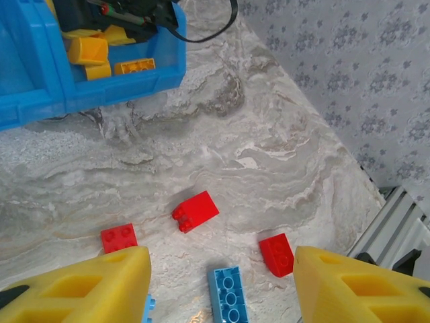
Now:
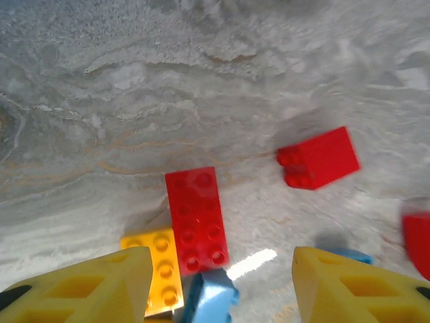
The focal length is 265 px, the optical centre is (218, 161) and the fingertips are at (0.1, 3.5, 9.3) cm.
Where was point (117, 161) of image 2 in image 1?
[66, 230]
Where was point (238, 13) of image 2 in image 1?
[140, 138]
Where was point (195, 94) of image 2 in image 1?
[117, 184]
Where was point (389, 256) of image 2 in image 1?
[256, 269]
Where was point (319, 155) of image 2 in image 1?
[193, 207]
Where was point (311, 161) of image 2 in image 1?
[189, 212]
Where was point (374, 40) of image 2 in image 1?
[221, 145]
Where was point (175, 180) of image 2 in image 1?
[107, 234]
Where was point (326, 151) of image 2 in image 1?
[197, 205]
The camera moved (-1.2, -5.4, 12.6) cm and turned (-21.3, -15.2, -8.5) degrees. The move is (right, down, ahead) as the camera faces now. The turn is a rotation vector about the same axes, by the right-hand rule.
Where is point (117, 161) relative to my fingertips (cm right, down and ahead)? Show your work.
Same point in image 1: (66, 230)
Lens distortion: small
Without the rotation = (66, 230) rotated by (21.3, 15.2, 8.5) degrees = (150, 112)
Disparity in y = 112 - 161 = -49 px
Pixels from centre = 112 - 161 = -49 px
Depth = (focal length × move down - pixels from centre × move ahead) / disparity = (265 × (-5.4) - (-49) × 12.6) / (-49) = (-1431 - (-617.4)) / (-49) = -813.6 / (-49) = 16.6 cm
Right of the camera = (x - centre x) × depth / focal length = (117 - 218) × 16.6 / 265 = -6.3 cm
Down from the camera = (y - centre y) × depth / focal length = (161 - 161) × 16.6 / 265 = 0.0 cm
From the fingertips = (right, down, depth) - fingertips = (-6.3, 0.0, 16.6) - (0.1, 3.5, 9.3) = (-6.4, -3.5, 7.3) cm
Between the fingers? no
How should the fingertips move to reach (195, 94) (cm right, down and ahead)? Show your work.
Same point in image 1: (117, 184)
Lens distortion: small
Without the rotation = (117, 184) rotated by (21.3, 15.2, 8.5) degrees = (195, 75)
Disparity in y = 75 - 94 = -19 px
Pixels from centre = 75 - 161 = -86 px
Depth = (focal length × move down - pixels from centre × move ahead) / disparity = (265 × (-5.4) - (-86) × 12.6) / (-19) = (-1431 - (-1083.6)) / (-19) = -347.4 / (-19) = 18.3 cm
Right of the camera = (x - centre x) × depth / focal length = (195 - 218) × 18.3 / 265 = -1.6 cm
Down from the camera = (y - centre y) × depth / focal length = (94 - 161) × 18.3 / 265 = -4.6 cm
From the fingertips = (right, down, depth) - fingertips = (-1.6, -4.6, 18.3) - (0.1, 3.5, 9.3) = (-1.7, -8.1, 9.0) cm
Between the fingers? no
